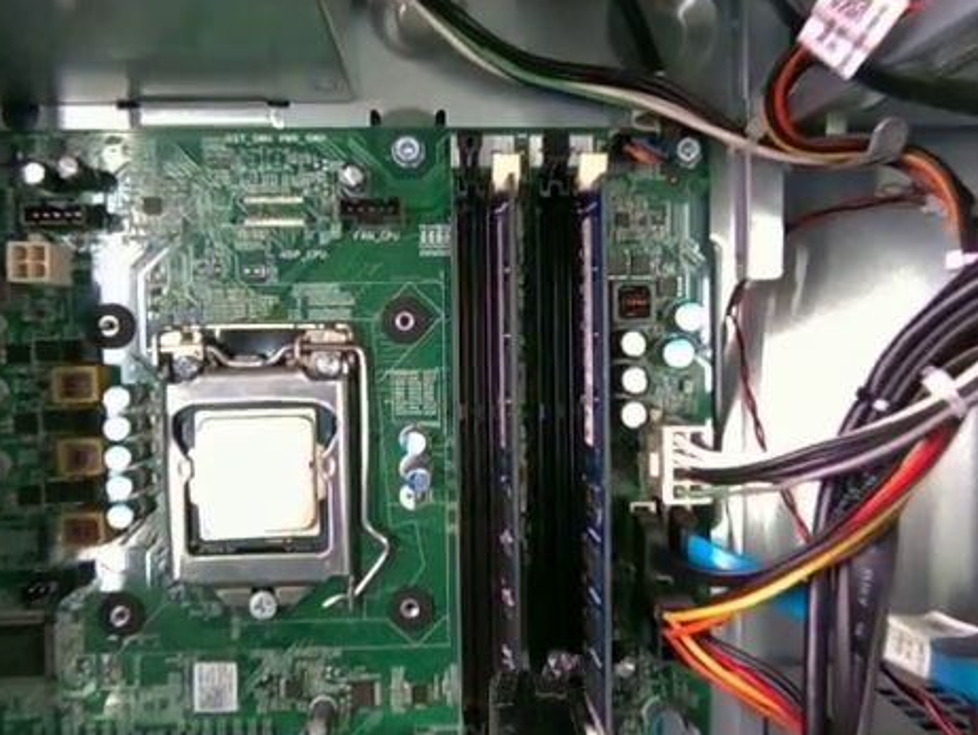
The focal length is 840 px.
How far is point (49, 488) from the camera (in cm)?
21.4
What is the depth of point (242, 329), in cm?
21.5
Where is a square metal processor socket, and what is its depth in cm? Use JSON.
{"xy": [257, 456], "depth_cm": 21.1}
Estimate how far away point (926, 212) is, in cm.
24.0
